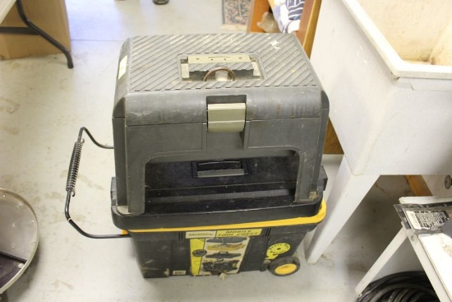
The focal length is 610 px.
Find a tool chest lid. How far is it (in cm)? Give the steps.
Position in the image: (214, 73)
Endpoints: (118, 78), (315, 76)
Apparent span = √((315 − 118)² + (78 − 76)²) = 197 px
Physical span ≈ 44.0 cm
Distance from the camera = focal length × physical span ÷ apparent span = 610 × 44.0 ÷ 197 = 136.2 cm
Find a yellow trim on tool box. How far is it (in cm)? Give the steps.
Position in the image: (247, 224)
Endpoints: (129, 232), (323, 217)
Apparent span = √((323 − 129)² + (232 − 217)²) = 195 px
Physical span ≈ 49.1 cm
Distance from the camera = focal length × physical span ÷ apparent span = 610 × 49.1 ÷ 195 = 153.6 cm
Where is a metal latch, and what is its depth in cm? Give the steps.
Position in the image: (226, 117)
Endpoints: (207, 119), (244, 115)
Apparent span = √((244 − 207)² + (119 − 115)²) = 37 px
Physical span ≈ 8.0 cm
Distance from the camera = focal length × physical span ÷ apparent span = 610 × 8.0 ÷ 37 = 131.9 cm
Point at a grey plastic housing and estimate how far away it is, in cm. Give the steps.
Position in the image: (186, 99)
Endpoints: (113, 114), (326, 98)
Apparent span = √((326 − 113)² + (114 − 98)²) = 214 px
Physical span ≈ 47.4 cm
Distance from the camera = focal length × physical span ÷ apparent span = 610 × 47.4 ÷ 214 = 135.1 cm
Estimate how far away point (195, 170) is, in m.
1.490
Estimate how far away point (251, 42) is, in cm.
147.8
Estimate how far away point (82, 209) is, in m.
2.017
